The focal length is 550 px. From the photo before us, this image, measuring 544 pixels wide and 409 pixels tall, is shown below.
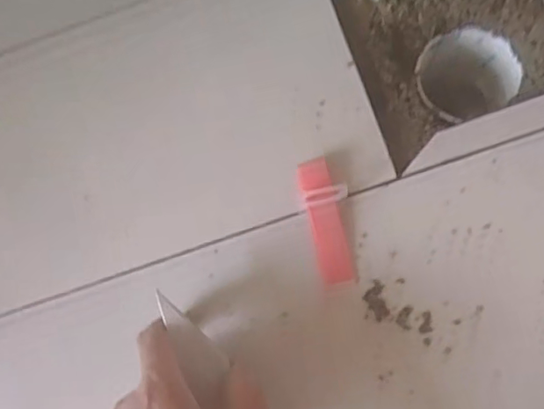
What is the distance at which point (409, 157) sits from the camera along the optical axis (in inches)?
15.00

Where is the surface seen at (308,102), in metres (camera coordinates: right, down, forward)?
(0.025, -0.071, 0.395)

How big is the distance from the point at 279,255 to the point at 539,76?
21.0cm

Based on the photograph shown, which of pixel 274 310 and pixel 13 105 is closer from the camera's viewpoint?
pixel 274 310

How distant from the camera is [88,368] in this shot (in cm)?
37.5

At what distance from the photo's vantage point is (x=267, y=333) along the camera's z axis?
1.187 ft

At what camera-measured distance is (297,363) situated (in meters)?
0.36

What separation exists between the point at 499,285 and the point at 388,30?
7.45 inches

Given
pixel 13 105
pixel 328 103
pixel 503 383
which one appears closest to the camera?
pixel 503 383

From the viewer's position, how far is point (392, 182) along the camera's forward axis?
1.227ft

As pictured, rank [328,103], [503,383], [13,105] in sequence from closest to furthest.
[503,383] → [328,103] → [13,105]

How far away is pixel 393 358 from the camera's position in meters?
0.36

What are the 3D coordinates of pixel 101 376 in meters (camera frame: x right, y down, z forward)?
(-0.119, 0.120, 0.375)

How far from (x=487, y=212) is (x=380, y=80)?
115mm

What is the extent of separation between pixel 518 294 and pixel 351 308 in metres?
0.10

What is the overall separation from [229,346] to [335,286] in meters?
0.08

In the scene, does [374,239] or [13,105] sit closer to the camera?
[374,239]

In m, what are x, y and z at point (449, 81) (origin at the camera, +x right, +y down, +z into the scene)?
(0.155, -0.107, 0.503)

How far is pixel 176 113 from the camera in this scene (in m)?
0.69

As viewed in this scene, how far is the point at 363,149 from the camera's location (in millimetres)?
381

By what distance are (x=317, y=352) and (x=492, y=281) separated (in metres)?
0.12

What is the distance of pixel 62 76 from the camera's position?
67.6 cm
